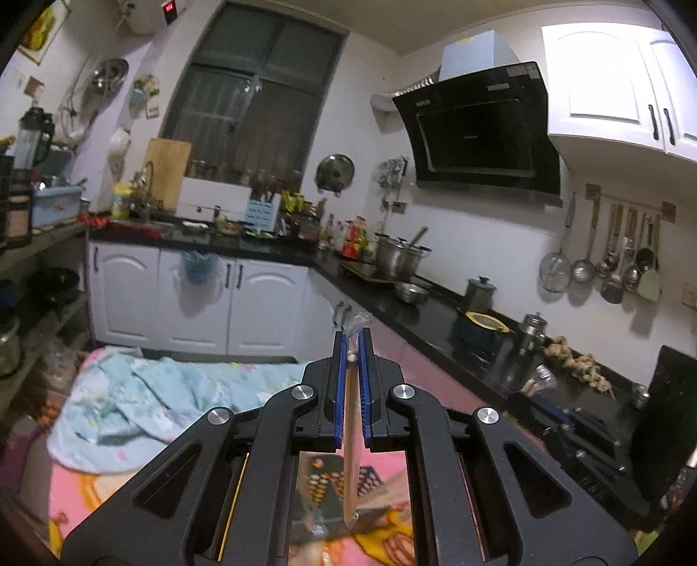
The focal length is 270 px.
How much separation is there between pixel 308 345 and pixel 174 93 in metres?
1.934

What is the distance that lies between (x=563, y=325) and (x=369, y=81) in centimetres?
222.4

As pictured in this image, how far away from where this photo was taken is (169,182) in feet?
4.590

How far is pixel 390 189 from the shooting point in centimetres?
184.1

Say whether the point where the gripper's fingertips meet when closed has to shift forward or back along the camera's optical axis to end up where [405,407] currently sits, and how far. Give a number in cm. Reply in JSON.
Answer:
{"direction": "back", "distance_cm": 5.9}

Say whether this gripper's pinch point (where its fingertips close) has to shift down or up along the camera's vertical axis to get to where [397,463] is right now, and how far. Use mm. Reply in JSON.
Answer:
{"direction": "down", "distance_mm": 350}

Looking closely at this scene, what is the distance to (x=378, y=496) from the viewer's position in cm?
26.9

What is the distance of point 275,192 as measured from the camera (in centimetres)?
181.2

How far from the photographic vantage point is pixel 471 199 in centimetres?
126.1

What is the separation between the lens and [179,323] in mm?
1231

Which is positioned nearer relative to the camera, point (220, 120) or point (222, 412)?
point (222, 412)

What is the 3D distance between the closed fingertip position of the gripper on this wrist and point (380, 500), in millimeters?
299

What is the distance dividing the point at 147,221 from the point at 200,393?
53.98 inches

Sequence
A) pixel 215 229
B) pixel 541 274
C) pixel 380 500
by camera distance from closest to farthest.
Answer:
1. pixel 380 500
2. pixel 541 274
3. pixel 215 229

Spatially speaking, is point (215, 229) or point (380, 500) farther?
point (215, 229)

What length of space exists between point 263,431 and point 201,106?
2235 mm

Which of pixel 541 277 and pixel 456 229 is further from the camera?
pixel 456 229

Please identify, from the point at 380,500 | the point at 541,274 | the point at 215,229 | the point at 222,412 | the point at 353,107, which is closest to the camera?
the point at 222,412

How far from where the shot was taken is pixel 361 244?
5.763 feet

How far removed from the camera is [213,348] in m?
1.367

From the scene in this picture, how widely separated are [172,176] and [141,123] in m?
0.496

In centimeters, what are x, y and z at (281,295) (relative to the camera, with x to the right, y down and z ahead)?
(-37.0, 10.4, 145.3)

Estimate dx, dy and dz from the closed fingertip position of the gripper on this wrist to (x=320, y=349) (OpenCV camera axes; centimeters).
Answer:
(-13.5, 32.7, 116.6)

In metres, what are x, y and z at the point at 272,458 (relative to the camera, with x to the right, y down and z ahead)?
(-0.019, 0.044, 0.053)

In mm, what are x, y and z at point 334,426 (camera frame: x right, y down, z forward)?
(-4, 43, 69)

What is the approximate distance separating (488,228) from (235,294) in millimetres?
1332

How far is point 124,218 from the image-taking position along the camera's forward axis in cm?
116.9
